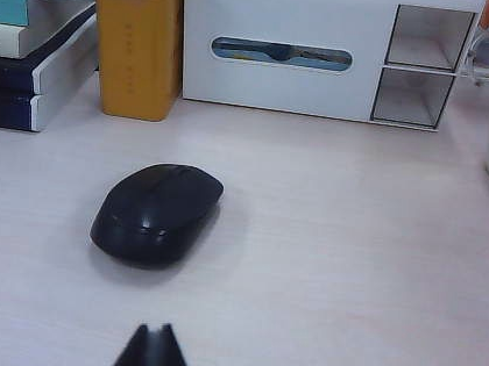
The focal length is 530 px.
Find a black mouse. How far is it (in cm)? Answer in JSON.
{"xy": [154, 214], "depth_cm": 30.6}
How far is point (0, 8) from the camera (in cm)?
43.2
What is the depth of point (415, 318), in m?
0.288
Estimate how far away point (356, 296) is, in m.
0.300
